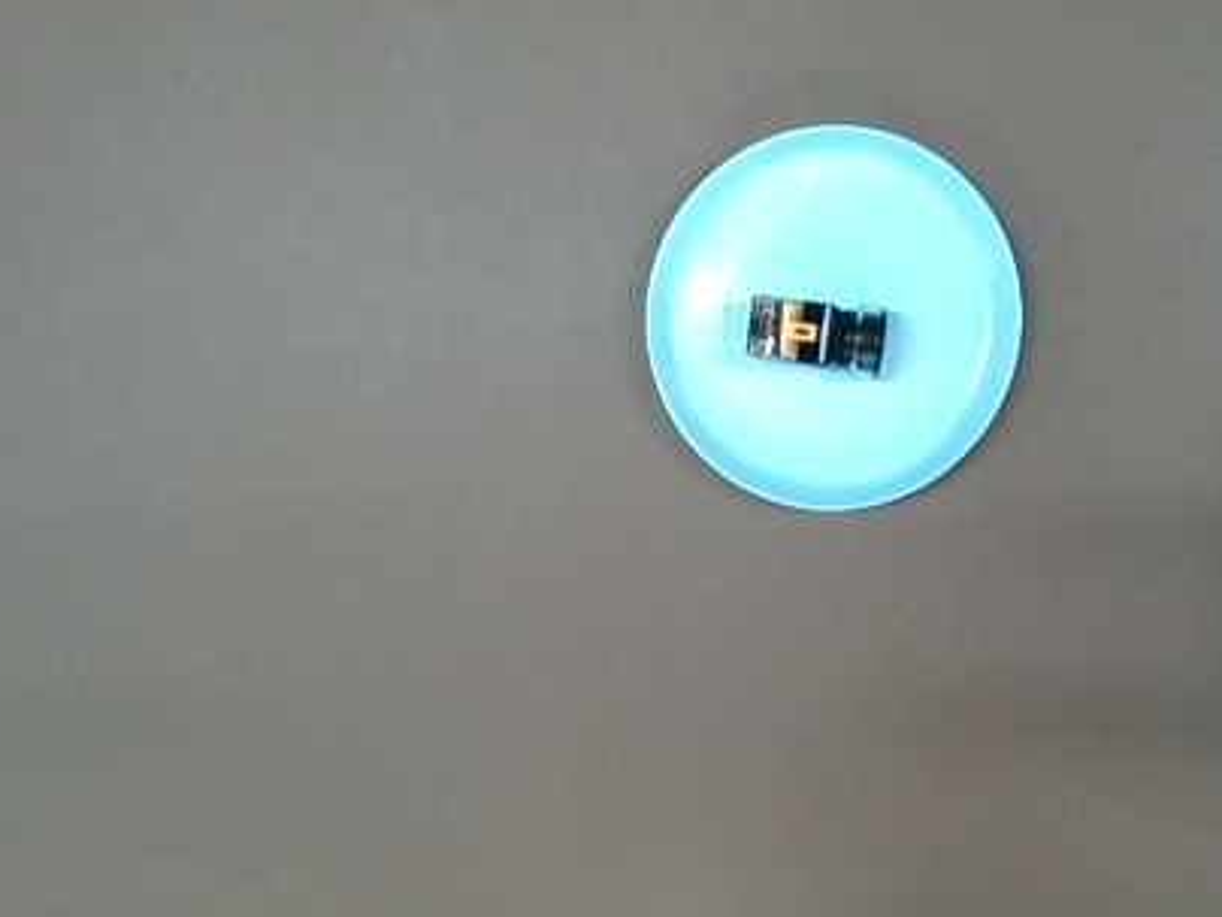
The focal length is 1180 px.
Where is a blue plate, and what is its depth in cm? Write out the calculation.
Pixel: (842, 216)
Edges: (834, 128), (834, 509)
Apparent span = 509 - 128 = 381 px
True span ~ 18.5 cm
Depth = focal length * true span / apparent span = 1180 * 18.5 / 381 = 57.3 cm
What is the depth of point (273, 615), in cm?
64.3
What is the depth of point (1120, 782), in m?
0.63
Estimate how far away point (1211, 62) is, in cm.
56.0
